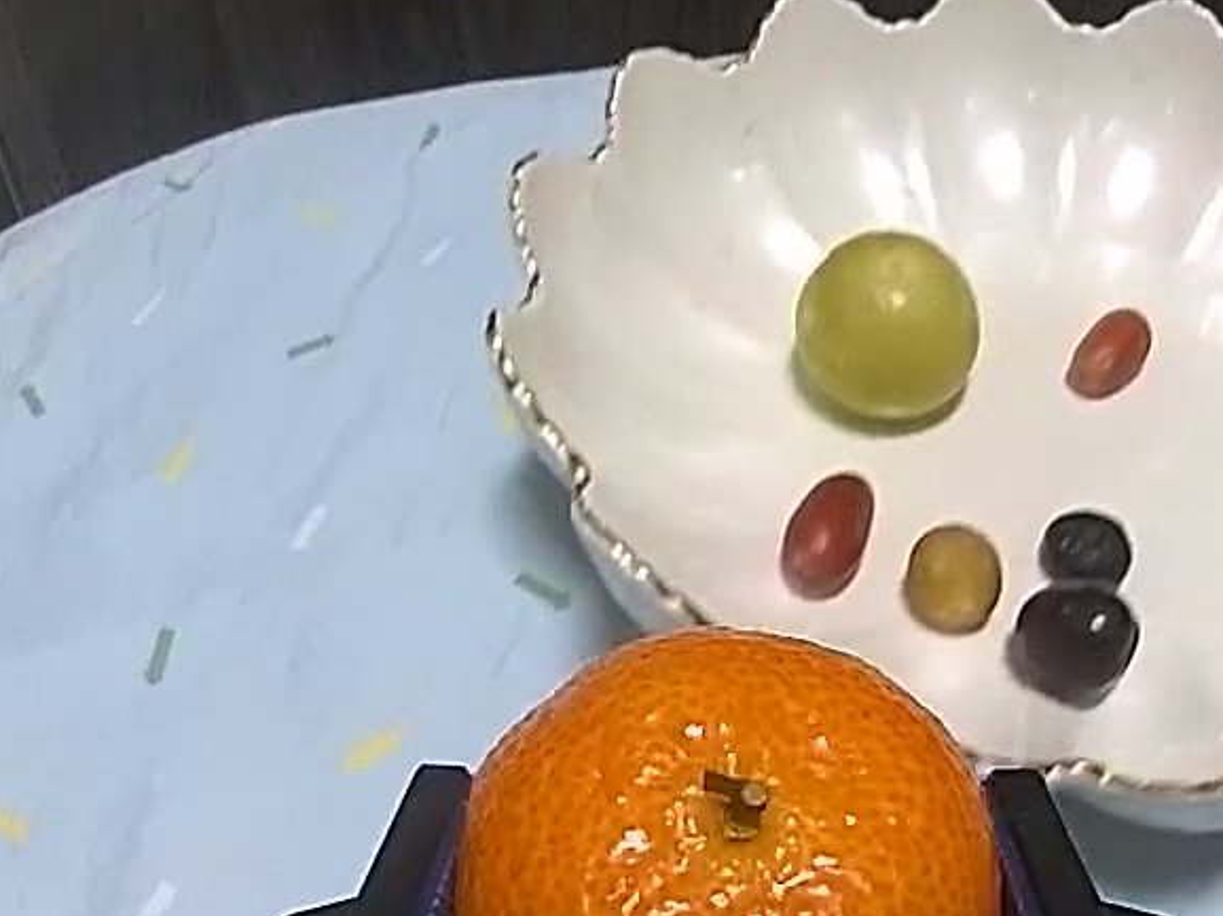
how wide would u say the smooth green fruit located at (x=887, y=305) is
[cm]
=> About 4.6 cm
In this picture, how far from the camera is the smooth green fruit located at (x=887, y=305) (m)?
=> About 0.318 m
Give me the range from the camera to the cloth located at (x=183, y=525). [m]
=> About 0.325 m
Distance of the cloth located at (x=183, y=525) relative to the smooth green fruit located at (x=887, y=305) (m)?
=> About 0.193 m
